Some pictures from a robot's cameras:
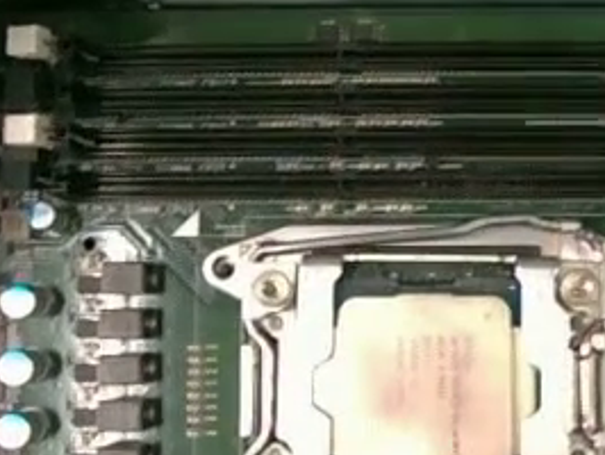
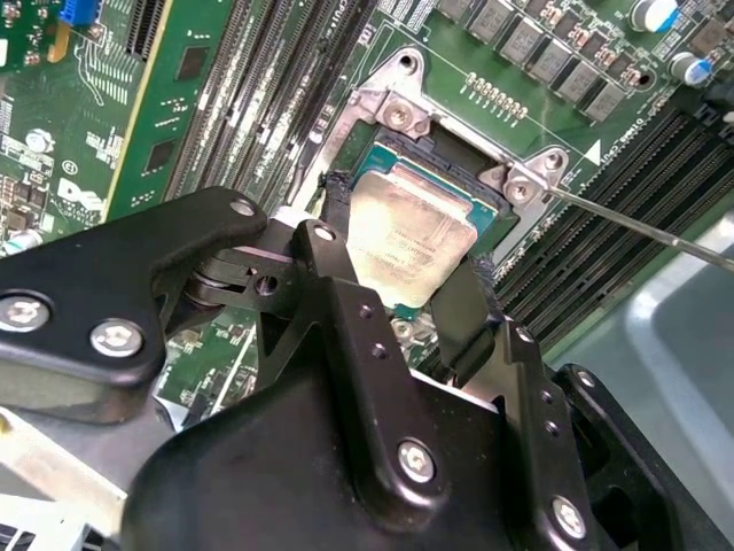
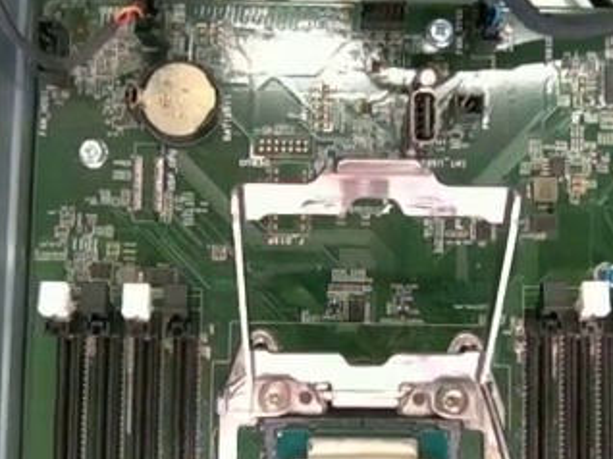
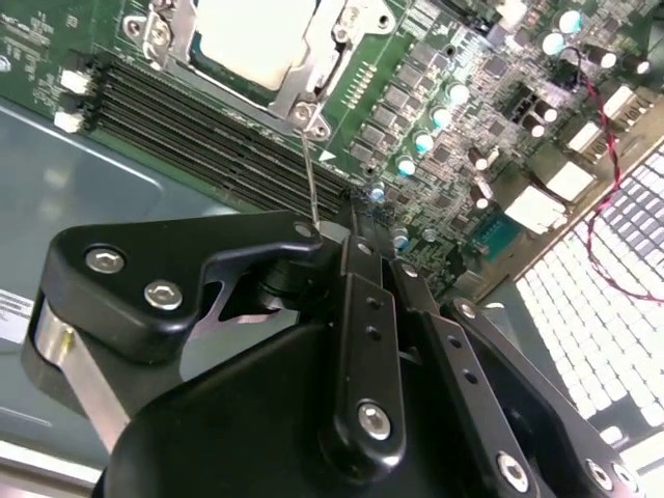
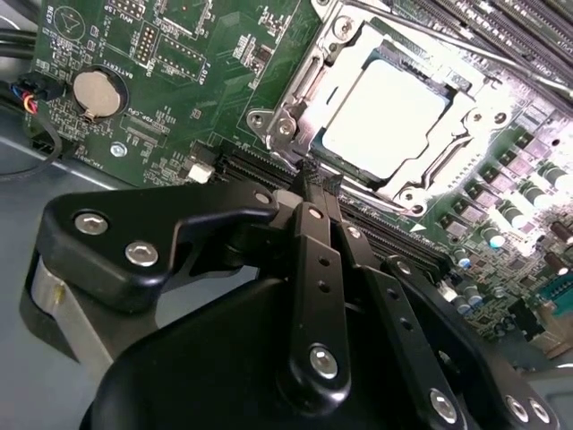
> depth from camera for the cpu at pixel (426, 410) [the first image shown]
I'd estimate 7.7 inches.
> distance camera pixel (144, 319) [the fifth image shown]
Pixel (144, 319) sits about 2.8 inches away.
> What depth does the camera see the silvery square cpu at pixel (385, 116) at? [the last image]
Looks like 6.0 inches.
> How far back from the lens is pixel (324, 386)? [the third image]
The camera is 7.8 inches from pixel (324, 386).
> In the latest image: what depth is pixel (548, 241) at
I'd estimate 7.6 inches.
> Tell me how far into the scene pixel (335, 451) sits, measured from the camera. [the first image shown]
Looks like 7.9 inches.
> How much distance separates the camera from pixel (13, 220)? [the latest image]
I'd say 5.7 inches.
